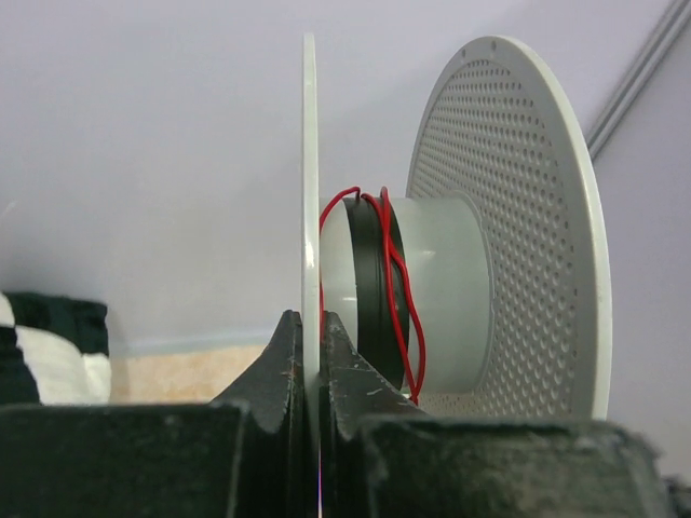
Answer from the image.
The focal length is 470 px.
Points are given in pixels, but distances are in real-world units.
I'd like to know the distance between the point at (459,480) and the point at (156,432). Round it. About 2 centimeters.
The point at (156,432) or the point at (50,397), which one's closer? The nearer one is the point at (156,432).
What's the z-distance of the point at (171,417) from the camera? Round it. I'd estimate 3 centimeters.
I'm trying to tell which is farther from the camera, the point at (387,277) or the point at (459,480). The point at (387,277) is the farther one.
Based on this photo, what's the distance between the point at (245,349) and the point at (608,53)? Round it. That's roughly 81 centimeters.
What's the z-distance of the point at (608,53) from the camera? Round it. Depth: 81 centimeters.
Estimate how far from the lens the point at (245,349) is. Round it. Estimated at 82 centimeters.
